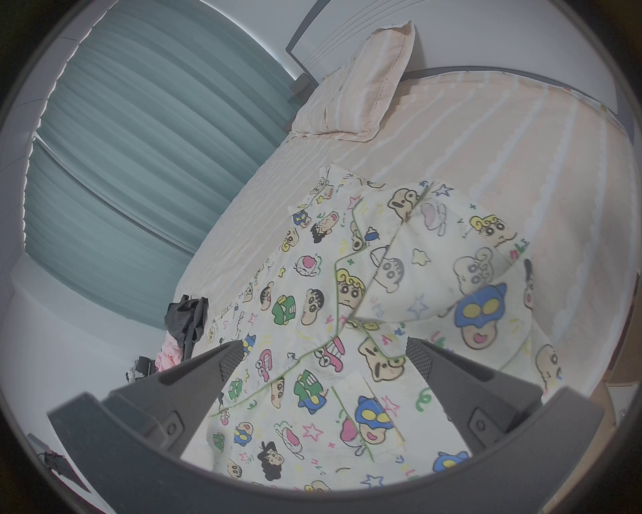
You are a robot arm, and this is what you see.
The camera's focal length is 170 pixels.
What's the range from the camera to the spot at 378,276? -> 0.199 m
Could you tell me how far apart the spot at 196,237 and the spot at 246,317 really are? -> 1.486 m
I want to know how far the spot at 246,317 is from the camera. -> 0.328 m
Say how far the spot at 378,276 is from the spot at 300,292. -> 0.121 m
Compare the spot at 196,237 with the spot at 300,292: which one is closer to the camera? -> the spot at 300,292
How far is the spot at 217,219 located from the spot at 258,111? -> 0.965 m
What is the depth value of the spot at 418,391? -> 0.109 m
